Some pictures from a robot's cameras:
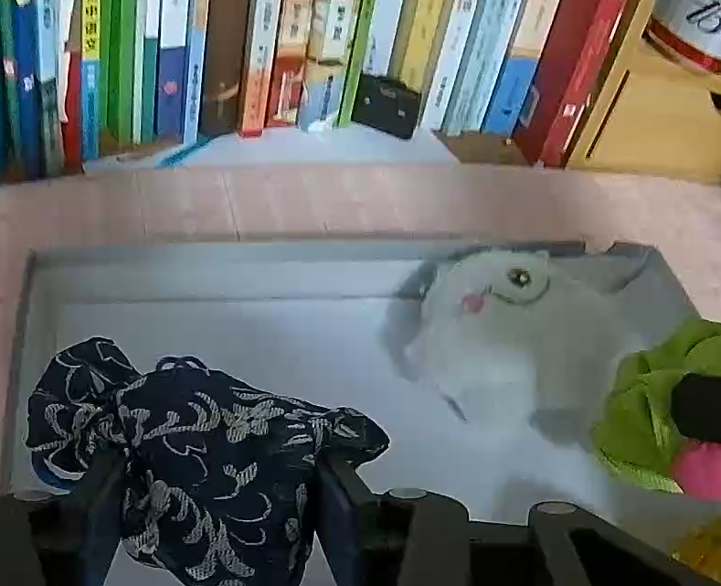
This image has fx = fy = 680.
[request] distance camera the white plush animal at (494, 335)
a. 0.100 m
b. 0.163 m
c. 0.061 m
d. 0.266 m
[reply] d.
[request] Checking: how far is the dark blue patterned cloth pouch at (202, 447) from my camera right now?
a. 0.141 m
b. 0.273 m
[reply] a.
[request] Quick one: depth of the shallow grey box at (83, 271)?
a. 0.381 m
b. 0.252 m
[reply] b.
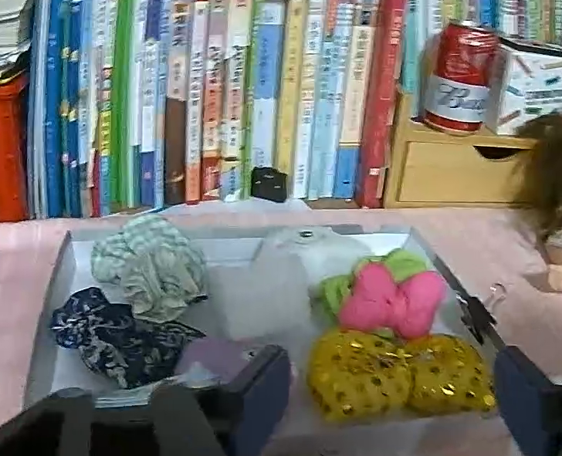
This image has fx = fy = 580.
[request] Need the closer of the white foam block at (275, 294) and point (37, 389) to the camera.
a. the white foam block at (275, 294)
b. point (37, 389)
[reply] b.
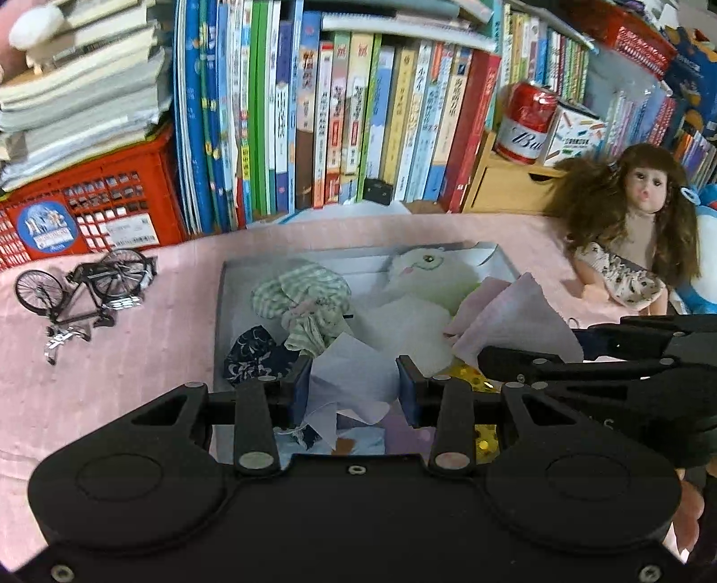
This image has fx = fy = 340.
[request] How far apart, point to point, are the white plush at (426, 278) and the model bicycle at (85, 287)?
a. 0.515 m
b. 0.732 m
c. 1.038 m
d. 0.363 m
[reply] d.
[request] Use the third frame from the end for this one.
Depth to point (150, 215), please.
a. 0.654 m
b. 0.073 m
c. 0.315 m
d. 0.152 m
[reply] c.
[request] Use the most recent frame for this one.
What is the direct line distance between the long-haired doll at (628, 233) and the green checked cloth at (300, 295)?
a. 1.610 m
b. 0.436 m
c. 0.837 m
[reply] b.
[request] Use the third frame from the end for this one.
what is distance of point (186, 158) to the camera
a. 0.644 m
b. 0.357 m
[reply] b.
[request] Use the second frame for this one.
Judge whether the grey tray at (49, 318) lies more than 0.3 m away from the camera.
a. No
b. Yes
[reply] b.
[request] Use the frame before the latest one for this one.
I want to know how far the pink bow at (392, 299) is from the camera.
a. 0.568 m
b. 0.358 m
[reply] b.
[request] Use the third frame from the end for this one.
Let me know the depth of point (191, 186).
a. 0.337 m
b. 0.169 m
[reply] a.
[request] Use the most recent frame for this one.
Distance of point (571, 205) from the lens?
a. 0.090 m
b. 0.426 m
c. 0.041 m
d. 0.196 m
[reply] b.
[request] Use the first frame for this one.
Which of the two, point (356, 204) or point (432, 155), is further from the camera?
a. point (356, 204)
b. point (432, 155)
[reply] b.
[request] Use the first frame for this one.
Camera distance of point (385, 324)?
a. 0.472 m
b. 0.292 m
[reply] b.
